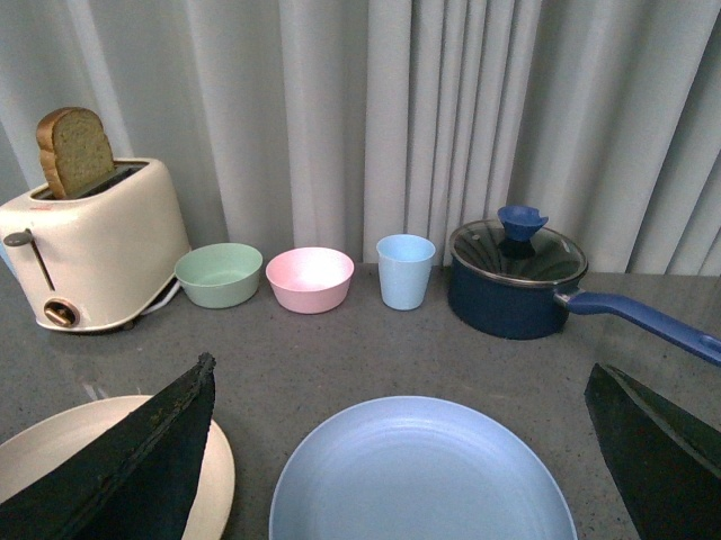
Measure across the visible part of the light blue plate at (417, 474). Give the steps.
Actual span ≈ 21.0 cm
Edge pixels: (284, 468), (546, 468)
Span in pixels = 546 - 284 = 262 px
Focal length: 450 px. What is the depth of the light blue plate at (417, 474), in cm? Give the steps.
Distance = focal length · actual span / span in pixels = 450 · 21.0 / 262 = 36.1 cm
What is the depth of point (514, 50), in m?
0.527
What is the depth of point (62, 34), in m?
0.588
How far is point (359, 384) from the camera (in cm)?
47.7
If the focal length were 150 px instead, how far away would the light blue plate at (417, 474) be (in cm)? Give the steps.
Distance = focal length · actual span / span in pixels = 150 · 21.0 / 262 = 12.0 cm
